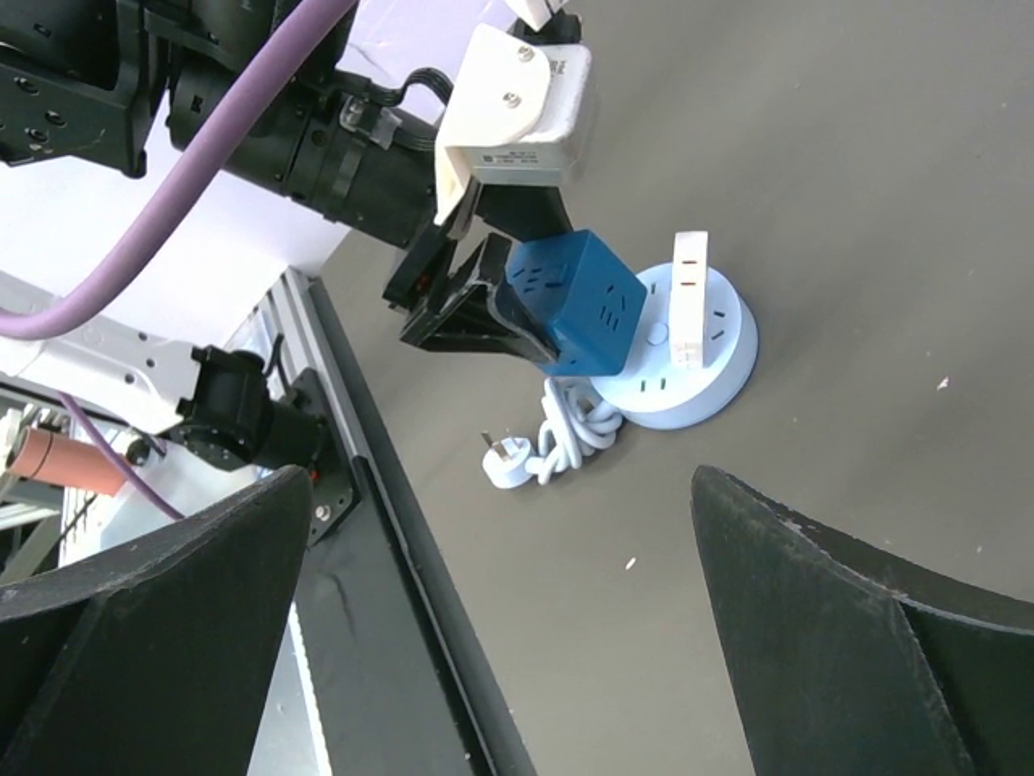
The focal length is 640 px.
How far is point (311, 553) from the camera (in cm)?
56.3
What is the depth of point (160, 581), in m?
0.084
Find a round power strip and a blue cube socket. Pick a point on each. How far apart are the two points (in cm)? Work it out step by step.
Round power strip: pixel (658, 395), depth ≈ 36.0 cm
Blue cube socket: pixel (572, 283), depth ≈ 32.2 cm
Gap across the image ≈ 7.7 cm
Depth gap = 36.0 − 32.2 = 3.8 cm
Total distance = √(gap across the image² + depth gap²) = √(7.7² + 3.8²) = 8.6 cm
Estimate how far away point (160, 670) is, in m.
0.084
